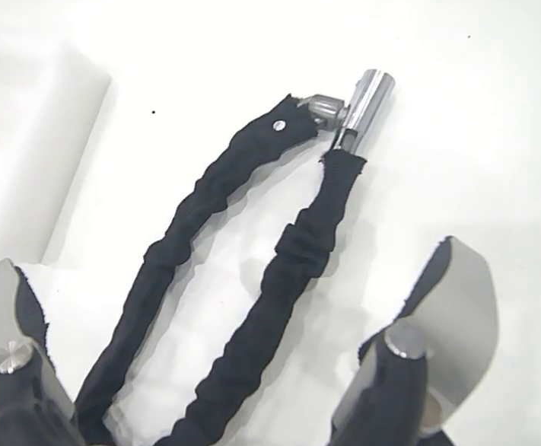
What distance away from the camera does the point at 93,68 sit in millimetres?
249

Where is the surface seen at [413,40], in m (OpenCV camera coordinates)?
(0.082, -0.105, 0.227)

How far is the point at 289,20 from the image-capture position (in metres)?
0.245

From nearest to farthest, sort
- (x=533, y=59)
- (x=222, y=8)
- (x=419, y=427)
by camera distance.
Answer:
(x=419, y=427) → (x=533, y=59) → (x=222, y=8)

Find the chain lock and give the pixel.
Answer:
(182, 213)

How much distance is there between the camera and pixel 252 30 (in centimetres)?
24.9

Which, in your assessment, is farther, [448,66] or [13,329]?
[448,66]

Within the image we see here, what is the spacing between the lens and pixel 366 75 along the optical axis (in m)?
0.214

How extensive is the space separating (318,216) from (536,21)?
0.521ft

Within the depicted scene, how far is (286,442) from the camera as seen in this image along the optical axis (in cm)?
20.7

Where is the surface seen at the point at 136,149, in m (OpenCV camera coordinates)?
(-0.095, -0.053, 0.254)

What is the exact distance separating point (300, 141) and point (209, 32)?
0.362ft

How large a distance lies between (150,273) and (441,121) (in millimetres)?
189

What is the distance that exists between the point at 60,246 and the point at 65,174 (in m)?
0.055

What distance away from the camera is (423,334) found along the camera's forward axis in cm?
8.9

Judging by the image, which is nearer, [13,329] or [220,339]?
[13,329]

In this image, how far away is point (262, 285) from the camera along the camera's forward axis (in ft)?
0.675

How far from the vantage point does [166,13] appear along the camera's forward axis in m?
0.265
